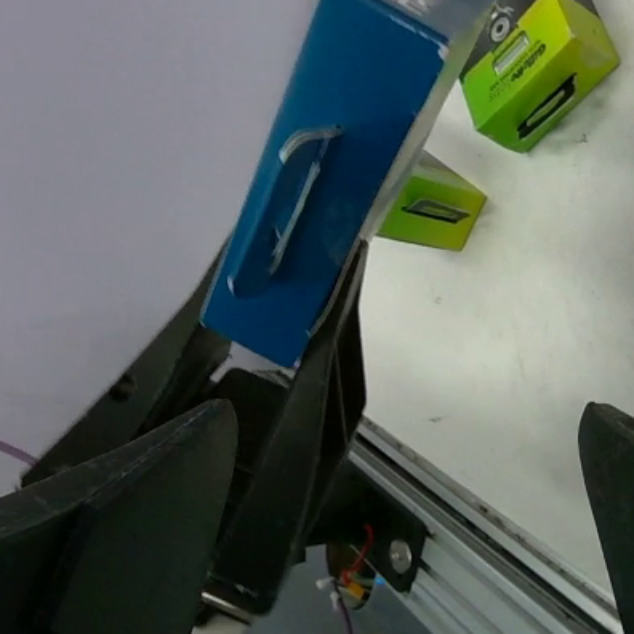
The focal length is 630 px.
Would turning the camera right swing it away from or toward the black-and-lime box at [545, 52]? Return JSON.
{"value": "toward"}
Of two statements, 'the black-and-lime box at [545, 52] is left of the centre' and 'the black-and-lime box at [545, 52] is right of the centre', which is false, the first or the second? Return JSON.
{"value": "the first"}
